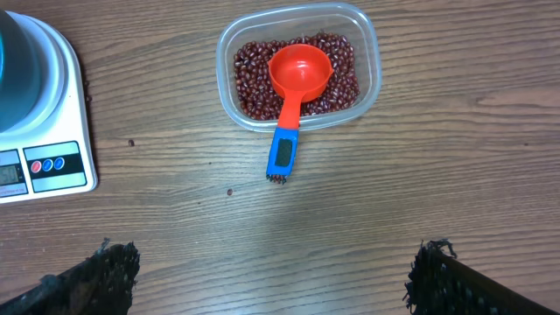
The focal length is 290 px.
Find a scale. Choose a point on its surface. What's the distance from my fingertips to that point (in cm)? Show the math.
Where the fingertips would meet: at (276, 260), depth ≈ 9.5 cm
Scale: at (47, 169), depth ≈ 34.0 cm
Forward = object depth - fingertip depth = 34.0 - 9.5 = 24.5 cm
Right of the fingertips ≈ -27.7 cm
Down from the fingertips ≈ -1.9 cm
Total distance = √(forward² + right² + down²) = √(24.5² + (-27.7)² + (-1.9)²) = 37.0 cm
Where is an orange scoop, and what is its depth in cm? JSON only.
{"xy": [300, 68], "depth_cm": 31.4}
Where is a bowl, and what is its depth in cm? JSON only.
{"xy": [283, 23], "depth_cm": 28.9}
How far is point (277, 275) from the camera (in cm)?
35.0
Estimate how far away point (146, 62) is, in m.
0.356
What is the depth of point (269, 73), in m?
0.294
